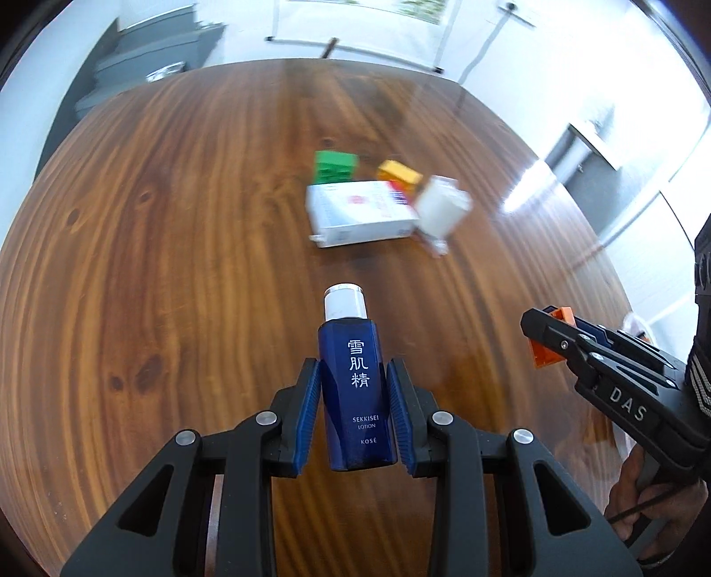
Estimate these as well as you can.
is the spot at pixel (456,441) more distant from the lens than the spot at pixel (183,211)
Reply YES or NO. NO
Distance of the spot at pixel (207,239) from camera < 3.2 in? Reply YES or NO. NO
4 in — is the spot at pixel (433,334) closer than that to the camera? Reply YES or NO. NO
Say which is more distant from the camera: the spot at pixel (525,479) or the spot at pixel (165,439). The spot at pixel (165,439)
